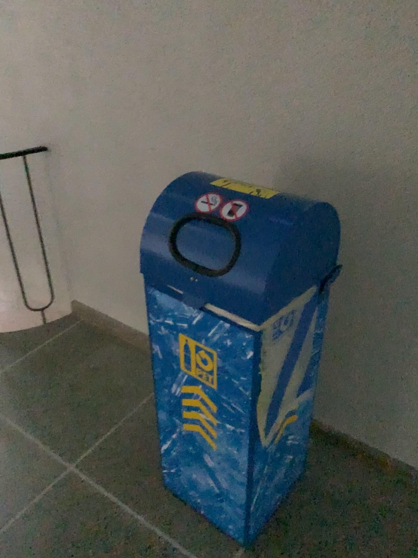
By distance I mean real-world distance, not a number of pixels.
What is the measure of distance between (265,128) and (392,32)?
1.42 ft

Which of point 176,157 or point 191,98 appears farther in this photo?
point 176,157

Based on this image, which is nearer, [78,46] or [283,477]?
[283,477]

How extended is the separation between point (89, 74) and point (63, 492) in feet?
5.07

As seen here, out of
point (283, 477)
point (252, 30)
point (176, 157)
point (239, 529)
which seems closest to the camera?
point (252, 30)

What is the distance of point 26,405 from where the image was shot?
1979 mm

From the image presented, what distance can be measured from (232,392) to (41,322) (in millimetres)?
1917

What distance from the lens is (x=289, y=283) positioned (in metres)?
1.08

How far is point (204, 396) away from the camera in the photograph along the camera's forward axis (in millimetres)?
1267

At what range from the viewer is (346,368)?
164 centimetres

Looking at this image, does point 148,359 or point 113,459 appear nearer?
point 113,459

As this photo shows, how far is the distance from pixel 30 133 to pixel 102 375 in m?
1.18

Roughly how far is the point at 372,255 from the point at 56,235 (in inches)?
66.1

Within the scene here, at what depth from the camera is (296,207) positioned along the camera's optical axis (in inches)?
40.6

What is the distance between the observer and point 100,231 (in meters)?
2.17

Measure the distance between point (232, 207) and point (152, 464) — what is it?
1126 millimetres

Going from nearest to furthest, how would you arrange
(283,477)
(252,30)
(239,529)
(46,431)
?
(252,30)
(239,529)
(283,477)
(46,431)

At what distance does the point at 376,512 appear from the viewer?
5.12 ft

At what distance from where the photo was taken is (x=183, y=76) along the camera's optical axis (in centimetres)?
153

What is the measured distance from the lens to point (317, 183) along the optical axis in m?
1.41

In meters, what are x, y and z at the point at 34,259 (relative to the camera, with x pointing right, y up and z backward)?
(-1.00, 0.08, -2.68)

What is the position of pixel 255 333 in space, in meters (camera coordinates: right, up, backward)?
(0.10, -0.14, -1.04)

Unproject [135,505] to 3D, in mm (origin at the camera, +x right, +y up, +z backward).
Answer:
(-251, -799, -1589)
